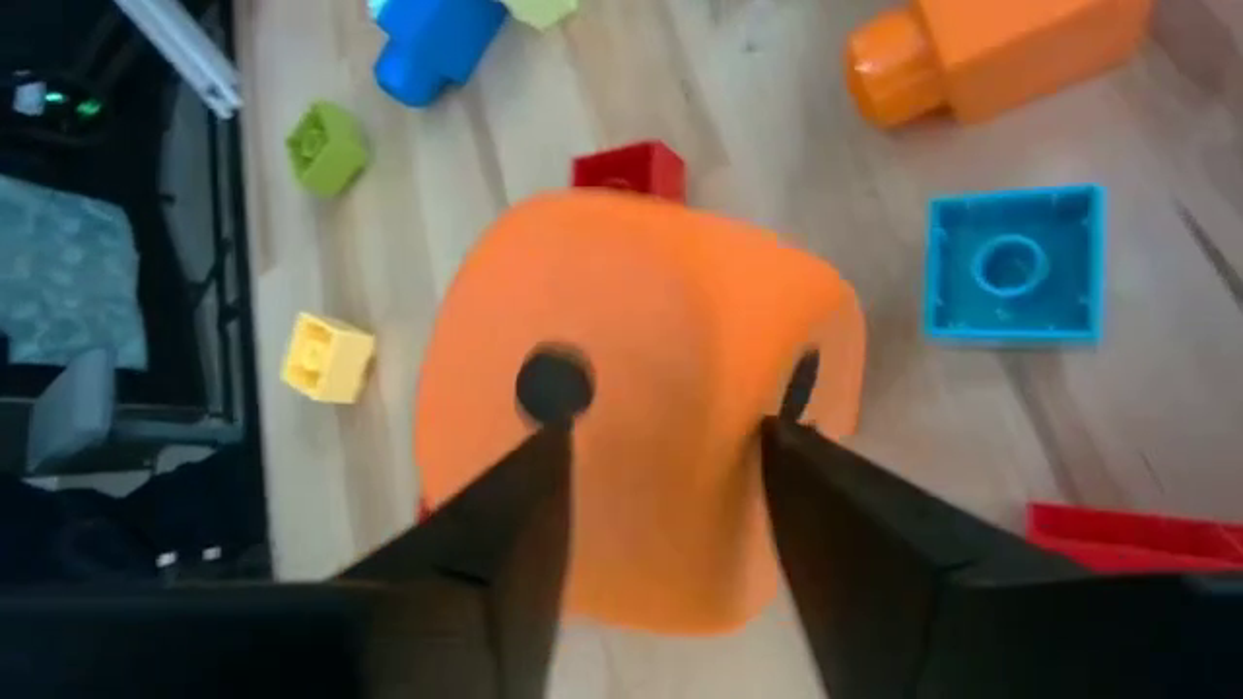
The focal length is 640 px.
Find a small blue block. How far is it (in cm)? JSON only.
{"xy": [1016, 241], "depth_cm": 13.3}
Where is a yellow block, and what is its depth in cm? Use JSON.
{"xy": [331, 352], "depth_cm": 26.6}
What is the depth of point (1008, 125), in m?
0.16
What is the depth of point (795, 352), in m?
0.11
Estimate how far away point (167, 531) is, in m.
0.30
